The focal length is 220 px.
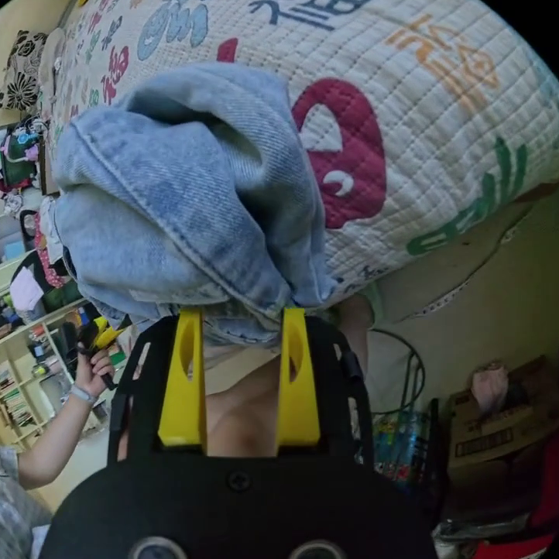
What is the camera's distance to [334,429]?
5.9 cm

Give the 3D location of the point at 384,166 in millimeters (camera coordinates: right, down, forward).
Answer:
(68, -72, 123)

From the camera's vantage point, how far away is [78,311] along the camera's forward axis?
5.190 ft

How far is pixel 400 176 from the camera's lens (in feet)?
0.403

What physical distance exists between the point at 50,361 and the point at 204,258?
266.5cm

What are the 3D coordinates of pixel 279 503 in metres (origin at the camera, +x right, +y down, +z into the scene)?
(0.003, 0.051, 0.033)

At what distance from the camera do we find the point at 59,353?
1332 mm

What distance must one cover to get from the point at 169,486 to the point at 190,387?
3.6 centimetres

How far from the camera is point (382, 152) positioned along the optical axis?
0.119 metres

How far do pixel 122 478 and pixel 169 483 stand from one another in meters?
0.013

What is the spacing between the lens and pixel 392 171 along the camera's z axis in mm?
123

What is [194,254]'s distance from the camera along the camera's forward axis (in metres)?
0.073

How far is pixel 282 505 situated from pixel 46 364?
275.4 centimetres

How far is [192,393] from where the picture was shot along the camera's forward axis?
63 mm

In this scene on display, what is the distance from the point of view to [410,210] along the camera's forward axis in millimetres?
136

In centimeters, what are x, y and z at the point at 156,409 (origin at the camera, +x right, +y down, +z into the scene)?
(-4.0, 4.3, 5.5)

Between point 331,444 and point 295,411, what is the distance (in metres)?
0.016

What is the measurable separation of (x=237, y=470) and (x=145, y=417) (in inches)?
1.42
